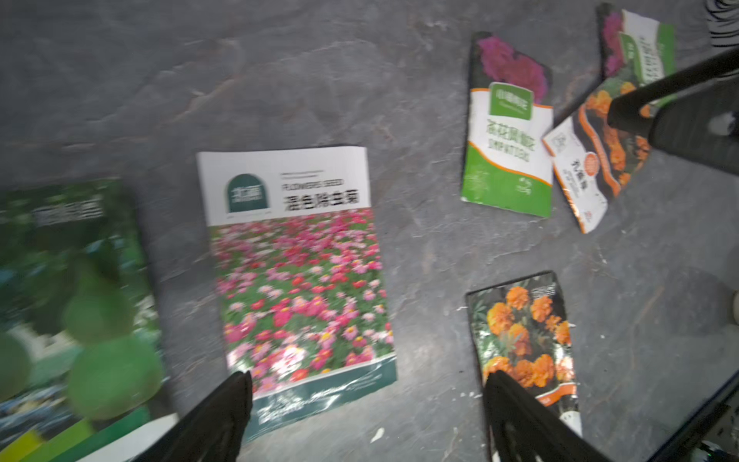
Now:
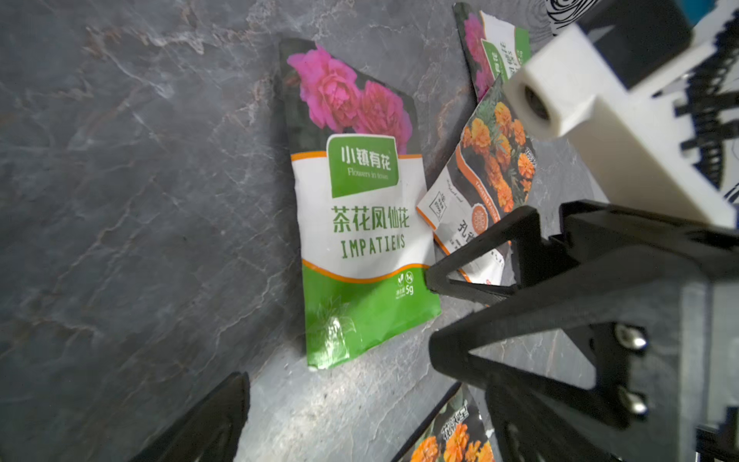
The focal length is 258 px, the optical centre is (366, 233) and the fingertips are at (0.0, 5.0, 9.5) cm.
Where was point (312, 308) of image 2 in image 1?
[469, 166]
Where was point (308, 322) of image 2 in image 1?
[465, 172]
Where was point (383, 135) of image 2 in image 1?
[525, 88]
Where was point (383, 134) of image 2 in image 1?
[525, 88]
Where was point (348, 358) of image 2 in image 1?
[482, 205]
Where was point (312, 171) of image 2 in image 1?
[480, 98]
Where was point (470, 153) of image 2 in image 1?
[591, 114]
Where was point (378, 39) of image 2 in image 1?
[533, 28]
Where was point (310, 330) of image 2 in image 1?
[466, 177]
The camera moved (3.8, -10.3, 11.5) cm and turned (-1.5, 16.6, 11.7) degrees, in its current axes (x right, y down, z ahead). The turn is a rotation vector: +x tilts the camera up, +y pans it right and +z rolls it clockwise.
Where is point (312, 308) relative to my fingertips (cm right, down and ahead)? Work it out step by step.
Match in image 1: (469, 166)
Lens distortion: small, but non-square pixels can throw off triangulation
Estimated depth ≈ 12.1 cm
Right of the camera ≈ -2.5 cm
Down from the camera ≈ 3.3 cm
Offset = (right, down, depth) − fingertips = (-2.5, 3.3, 12.1) − (0.0, 5.0, 9.5) = (-2.5, -1.7, 2.6) cm
Would closing now pinch that exact spot? no
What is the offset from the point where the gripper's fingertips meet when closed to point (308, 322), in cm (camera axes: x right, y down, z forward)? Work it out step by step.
Match in image 1: (465, 172)
Lens distortion: small
Without the rotation = (465, 172) rotated by (1.5, -16.6, -11.7) degrees = (373, 158)
Shift in y = 158 − 322 = -164 px
Pixels from centre = 158 − 233 = -75 px
Depth = (focal length × move down − pixels from centre × move ahead) / shift = (258 × (-10.3) − (-75) × 11.5) / (-164) = (-2657.4 − (-862.5)) / (-164) = -1794.9 / (-164) = 10.9 cm
Right of the camera ≈ -2.5 cm
Down from the camera ≈ 3.5 cm
Offset = (right, down, depth) − fingertips = (-2.5, 3.5, 10.9) − (0.0, 5.0, 9.5) = (-2.5, -1.5, 1.4) cm
Would closing now pinch that exact spot? no
